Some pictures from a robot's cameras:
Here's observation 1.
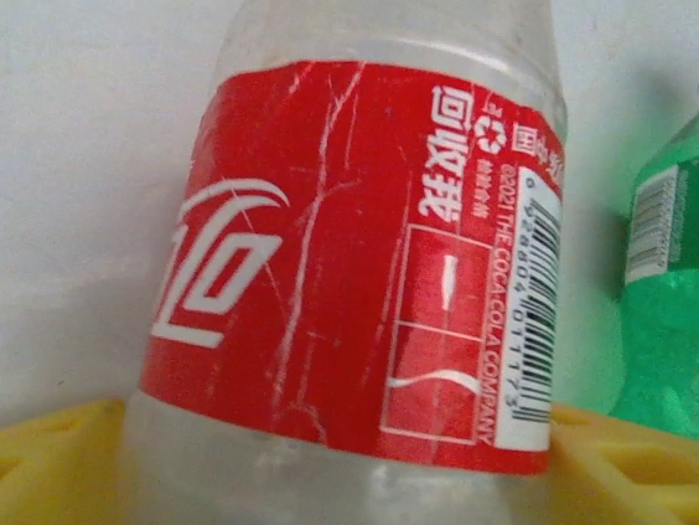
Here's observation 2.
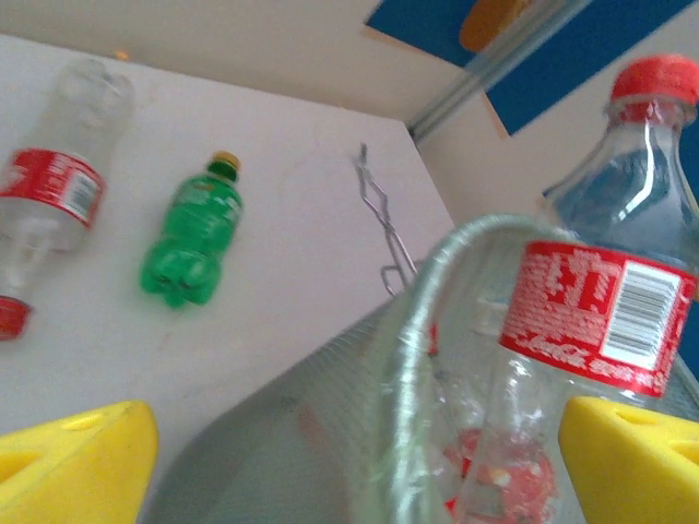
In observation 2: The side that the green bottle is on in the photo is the left.
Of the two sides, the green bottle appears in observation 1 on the right.
